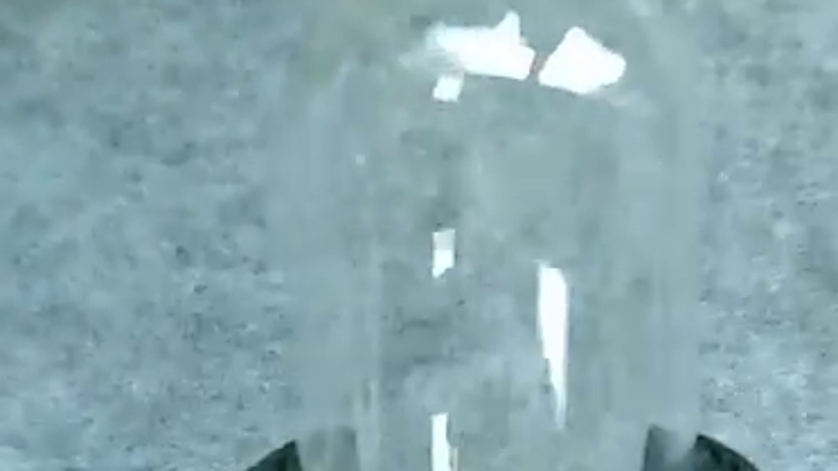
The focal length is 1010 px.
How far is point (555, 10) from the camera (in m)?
0.163
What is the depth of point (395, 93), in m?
0.157
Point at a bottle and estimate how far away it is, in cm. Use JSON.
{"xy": [496, 156], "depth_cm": 15.9}
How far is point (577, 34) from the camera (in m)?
0.163
